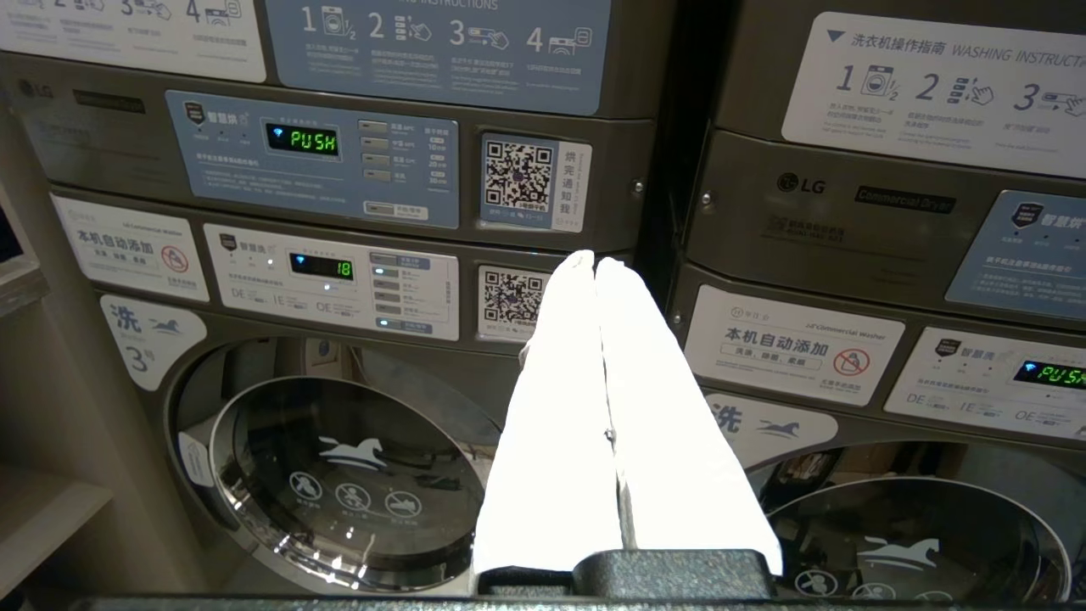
In the photo, is the white label near (804, 350) further right or further left than the blue label near (506, 53)? Format: JSON
Answer:
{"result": "right"}
On screen, relative to the dryer drum near (349, 482), is the blue label near (506, 53) up or down? Format: JSON
Answer:
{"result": "up"}
To put the white label near (804, 350) where the dryer drum near (349, 482) is, should it go right or left in the photo? Format: JSON
Answer:
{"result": "left"}
Destination is the dryer drum near (349, 482). Moving the blue label near (506, 53) there: closer to the camera or farther from the camera? Format: JSON
Answer:
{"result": "farther"}
From what you can see on screen, is the white label near (804, 350) up or down from the dryer drum near (349, 482)? Format: JSON
Answer:
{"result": "up"}
